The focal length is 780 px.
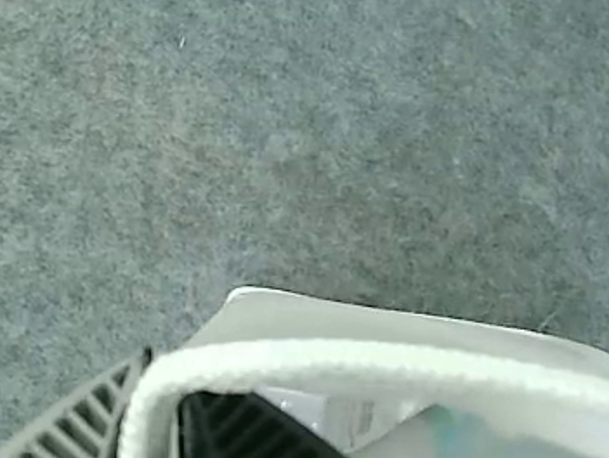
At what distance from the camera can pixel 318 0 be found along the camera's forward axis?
1.078 ft

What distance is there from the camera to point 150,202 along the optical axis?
0.942ft

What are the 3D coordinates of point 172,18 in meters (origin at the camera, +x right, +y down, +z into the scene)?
(-0.052, -0.082, 0.309)

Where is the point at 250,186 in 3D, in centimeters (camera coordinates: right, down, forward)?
(-2.1, -1.6, 30.0)

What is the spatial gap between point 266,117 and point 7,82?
97 millimetres

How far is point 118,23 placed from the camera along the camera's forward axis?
0.991 ft

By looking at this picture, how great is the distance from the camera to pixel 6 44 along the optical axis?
28.8 centimetres

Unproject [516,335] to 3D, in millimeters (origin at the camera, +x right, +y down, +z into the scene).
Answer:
(82, 42, 309)

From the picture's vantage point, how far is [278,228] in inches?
11.76

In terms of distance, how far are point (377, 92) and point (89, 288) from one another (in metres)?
0.140

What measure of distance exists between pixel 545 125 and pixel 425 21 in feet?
0.219

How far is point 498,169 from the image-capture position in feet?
1.090

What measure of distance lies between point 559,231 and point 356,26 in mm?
118

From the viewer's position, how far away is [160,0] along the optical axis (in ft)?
1.015

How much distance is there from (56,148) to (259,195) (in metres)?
0.077

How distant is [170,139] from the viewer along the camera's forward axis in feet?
0.970

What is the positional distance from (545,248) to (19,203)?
0.208 m

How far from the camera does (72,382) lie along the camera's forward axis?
262 millimetres
